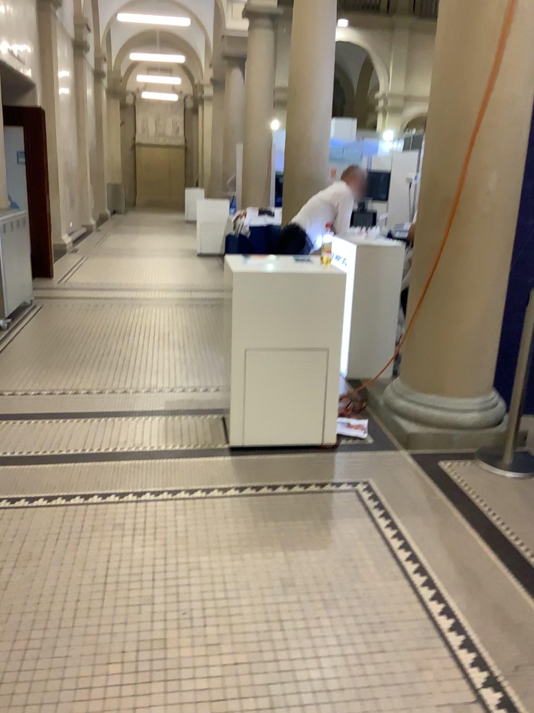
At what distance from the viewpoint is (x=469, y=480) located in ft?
10.4

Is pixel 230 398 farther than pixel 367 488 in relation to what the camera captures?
Yes

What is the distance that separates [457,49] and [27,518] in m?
3.02

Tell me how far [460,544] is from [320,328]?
1241 mm

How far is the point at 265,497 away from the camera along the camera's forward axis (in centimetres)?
295

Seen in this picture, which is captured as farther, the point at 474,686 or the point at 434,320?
the point at 434,320

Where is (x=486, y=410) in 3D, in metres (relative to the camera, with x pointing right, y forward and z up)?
(1.29, 3.65, -0.32)

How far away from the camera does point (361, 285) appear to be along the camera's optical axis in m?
4.52

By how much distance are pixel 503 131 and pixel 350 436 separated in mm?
1901

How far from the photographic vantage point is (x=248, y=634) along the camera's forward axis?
2066mm

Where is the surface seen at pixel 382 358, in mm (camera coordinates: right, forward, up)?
(851, 4598, -11)

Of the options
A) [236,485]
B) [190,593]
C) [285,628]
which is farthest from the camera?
[236,485]

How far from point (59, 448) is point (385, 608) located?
6.40 feet

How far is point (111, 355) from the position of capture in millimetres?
4953

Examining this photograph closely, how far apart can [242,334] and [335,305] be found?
1.67 ft

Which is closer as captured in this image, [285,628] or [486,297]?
[285,628]

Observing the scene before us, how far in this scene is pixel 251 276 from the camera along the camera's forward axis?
3.17 m

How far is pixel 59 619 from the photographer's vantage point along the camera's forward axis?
6.86ft

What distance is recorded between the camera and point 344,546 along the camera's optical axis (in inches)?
101

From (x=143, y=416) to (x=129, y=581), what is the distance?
5.26 ft

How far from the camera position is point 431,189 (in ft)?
10.9

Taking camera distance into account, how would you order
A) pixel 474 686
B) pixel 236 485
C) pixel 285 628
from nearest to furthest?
1. pixel 474 686
2. pixel 285 628
3. pixel 236 485

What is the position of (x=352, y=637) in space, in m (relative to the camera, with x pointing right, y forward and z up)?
(0.28, 2.07, -0.93)
